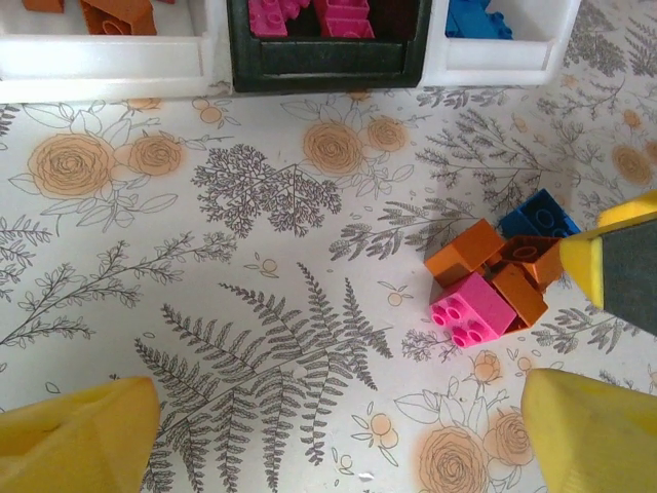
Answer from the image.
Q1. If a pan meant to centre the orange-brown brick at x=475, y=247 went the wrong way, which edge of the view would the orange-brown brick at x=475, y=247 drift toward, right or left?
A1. right

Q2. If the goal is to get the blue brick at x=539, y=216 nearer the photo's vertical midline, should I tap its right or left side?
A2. right

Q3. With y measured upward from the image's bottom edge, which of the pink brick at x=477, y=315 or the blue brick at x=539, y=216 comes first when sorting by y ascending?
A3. the pink brick

